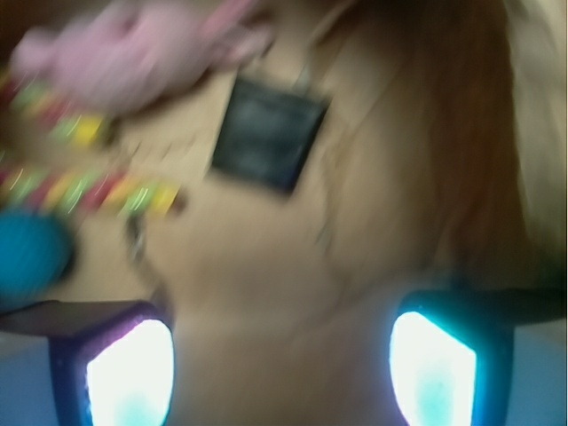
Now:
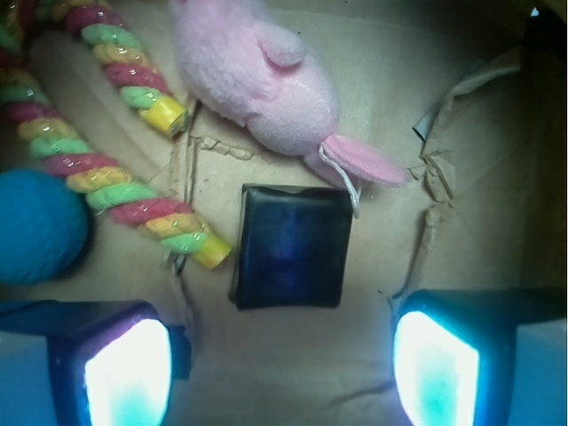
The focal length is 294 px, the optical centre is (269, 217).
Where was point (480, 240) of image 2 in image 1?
[376, 155]
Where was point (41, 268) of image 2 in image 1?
[32, 276]
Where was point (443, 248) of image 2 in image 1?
[342, 172]
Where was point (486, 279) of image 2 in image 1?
[394, 187]
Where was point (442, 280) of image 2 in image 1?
[350, 199]
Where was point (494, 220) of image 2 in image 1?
[385, 133]
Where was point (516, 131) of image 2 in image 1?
[383, 45]
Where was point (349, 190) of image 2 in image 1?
moved
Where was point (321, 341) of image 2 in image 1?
[263, 277]
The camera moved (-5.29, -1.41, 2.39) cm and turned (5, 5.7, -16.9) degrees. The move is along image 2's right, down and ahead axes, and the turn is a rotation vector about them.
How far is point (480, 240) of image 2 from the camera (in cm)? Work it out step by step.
Match in image 1: (376, 155)
Lens distortion: too large to triangulate
Depth ~ 12.9 cm
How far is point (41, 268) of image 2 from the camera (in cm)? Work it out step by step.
Match in image 1: (32, 276)
Lens distortion: too large to triangulate
Depth ~ 9.2 cm
